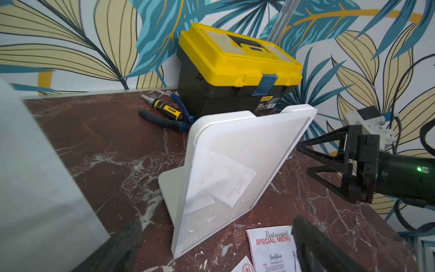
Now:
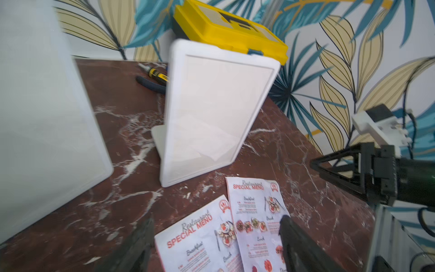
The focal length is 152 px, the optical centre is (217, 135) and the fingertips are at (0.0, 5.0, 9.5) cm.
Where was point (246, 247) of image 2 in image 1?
out of view
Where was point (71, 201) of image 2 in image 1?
out of view
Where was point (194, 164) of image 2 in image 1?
[211, 220]
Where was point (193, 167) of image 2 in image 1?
[210, 224]
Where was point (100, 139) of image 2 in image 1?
[94, 215]
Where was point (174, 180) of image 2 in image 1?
[188, 247]
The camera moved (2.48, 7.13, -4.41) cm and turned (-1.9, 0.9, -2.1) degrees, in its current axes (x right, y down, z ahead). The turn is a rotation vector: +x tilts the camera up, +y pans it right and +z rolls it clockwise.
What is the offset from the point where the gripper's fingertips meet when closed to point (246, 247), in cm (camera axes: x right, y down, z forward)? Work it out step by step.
Same point in image 1: out of view, so can't triangulate
Depth ≈ 26.5 cm
Right of the camera ≈ 5.1 cm
Down from the camera ≈ 18.2 cm
Offset = (right, down, depth) - fingertips = (5.1, 18.2, 26.5) - (0.0, 5.0, 9.5) = (5.1, 13.2, 17.0) cm
Between the fingers? no
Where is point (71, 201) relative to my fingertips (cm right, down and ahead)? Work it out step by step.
Same point in image 1: out of view, so can't triangulate
Depth ≈ 21.3 cm
Right of the camera ≈ -20.5 cm
Down from the camera ≈ 8.6 cm
Offset = (right, down, depth) - fingertips = (-20.5, 8.6, 21.3) - (0.0, 5.0, 9.5) = (-20.5, 3.6, 11.8) cm
Between the fingers? no
